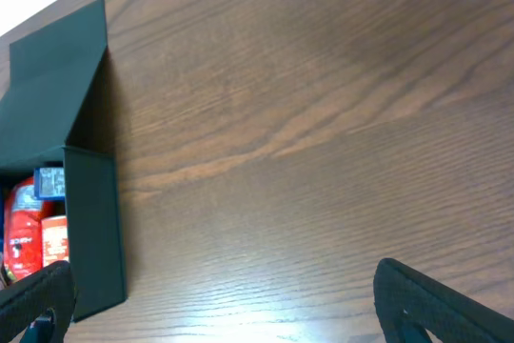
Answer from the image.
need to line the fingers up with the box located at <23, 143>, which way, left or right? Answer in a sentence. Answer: I'm going with left.
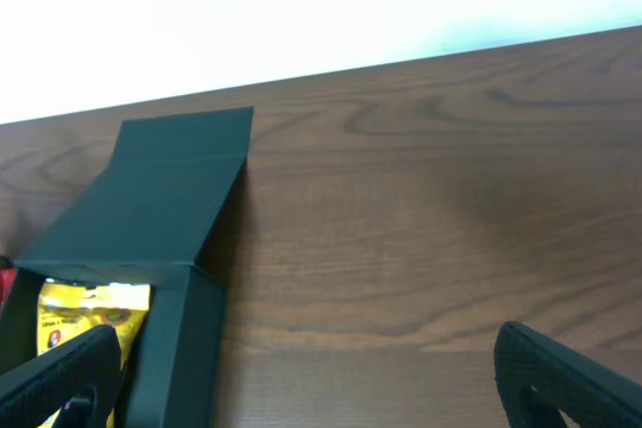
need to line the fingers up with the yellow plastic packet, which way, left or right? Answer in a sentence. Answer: I'm going with left.
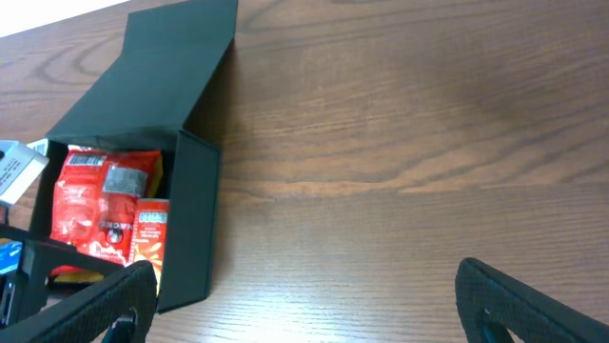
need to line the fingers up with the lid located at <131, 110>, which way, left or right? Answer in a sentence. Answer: I'm going with left.
